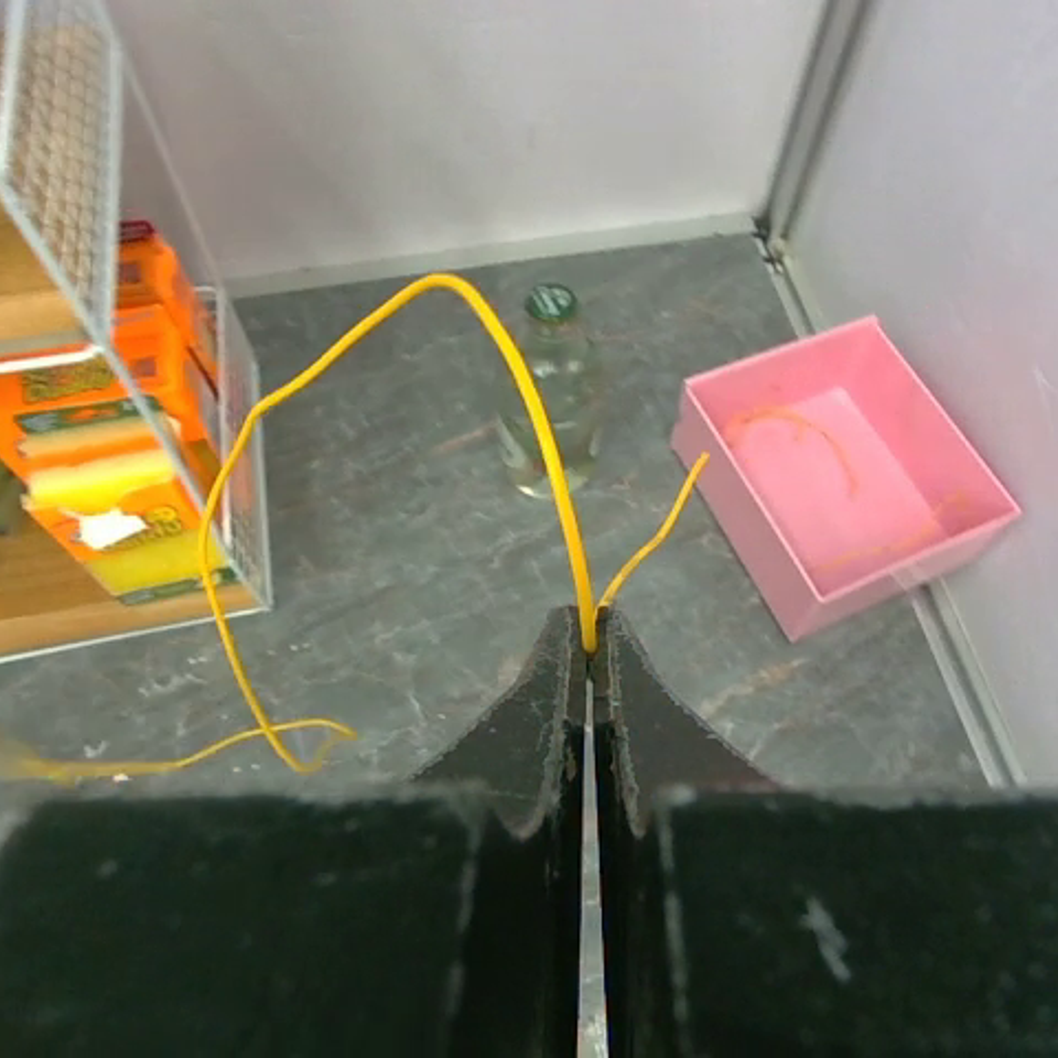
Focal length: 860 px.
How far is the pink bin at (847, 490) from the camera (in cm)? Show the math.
Actual size ≈ 16.3 cm
Edge pixels: (725, 530), (937, 404)
Size in pixels = √((937 - 725)² + (530 - 404)²) = 247 px
Distance from the camera = focal length · actual size / size in pixels = 860 · 16.3 / 247 = 56.8 cm
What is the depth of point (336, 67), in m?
0.555
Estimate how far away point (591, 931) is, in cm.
7.5
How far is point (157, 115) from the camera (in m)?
0.551
